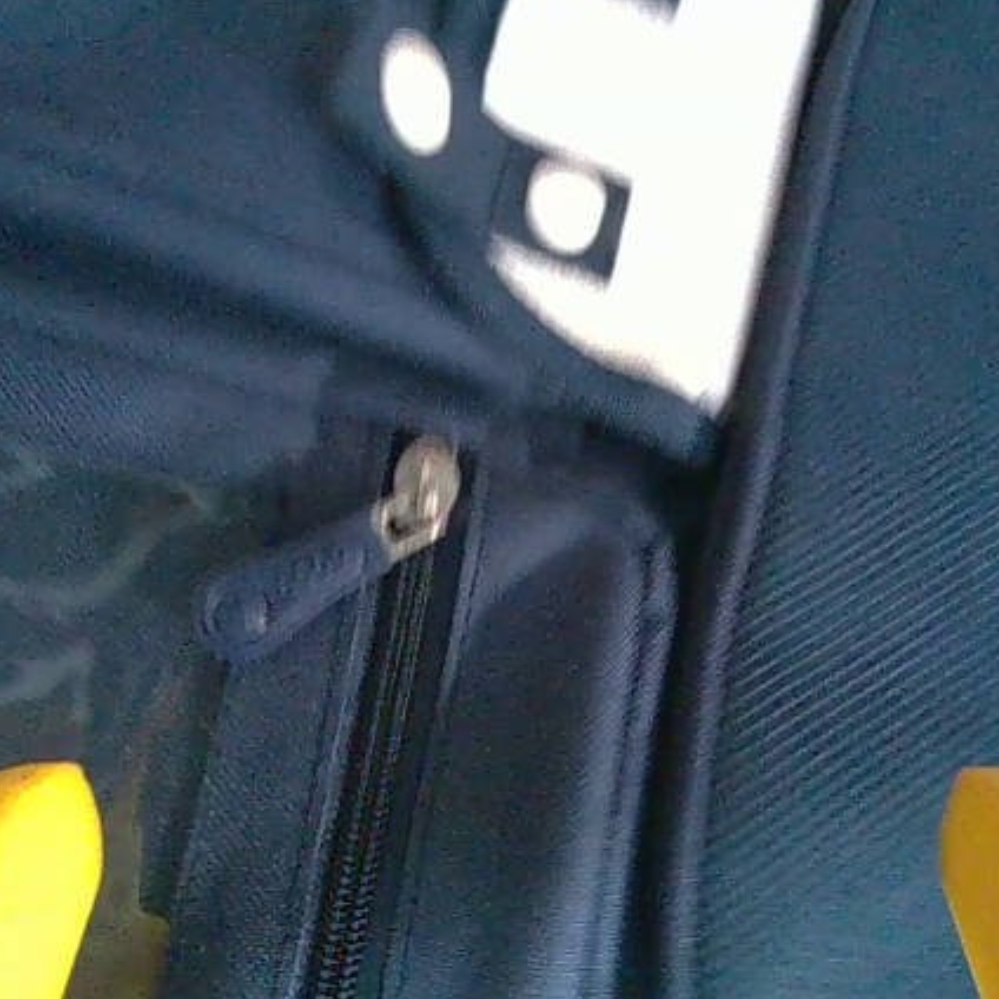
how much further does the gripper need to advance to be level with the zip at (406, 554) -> 5.9 cm.
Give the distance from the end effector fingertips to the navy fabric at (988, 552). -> 10.9 cm.
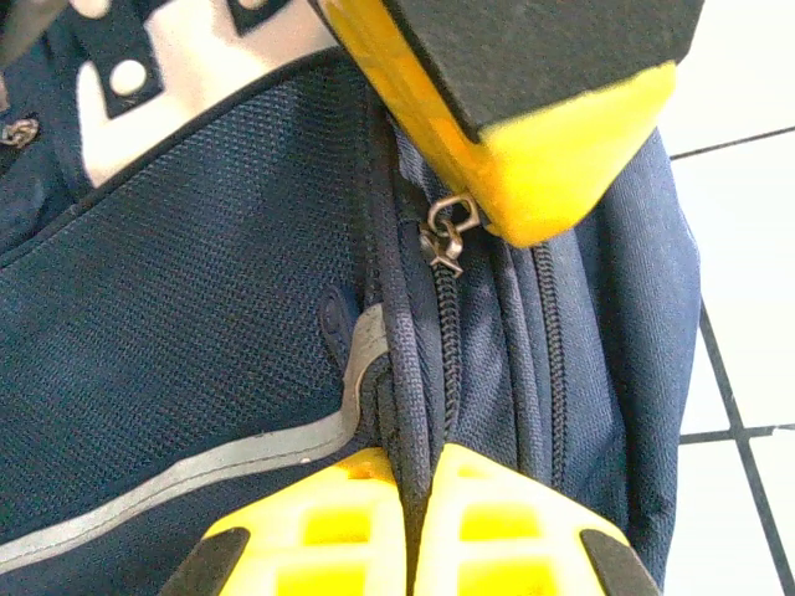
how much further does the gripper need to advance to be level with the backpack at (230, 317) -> 4.4 cm.
